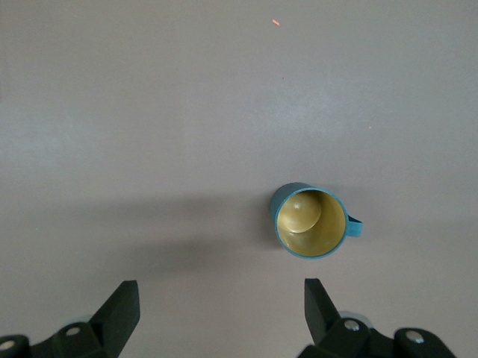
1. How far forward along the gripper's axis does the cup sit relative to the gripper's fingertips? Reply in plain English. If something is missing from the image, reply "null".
To be level with the cup, the gripper must still advance 9.5 inches.
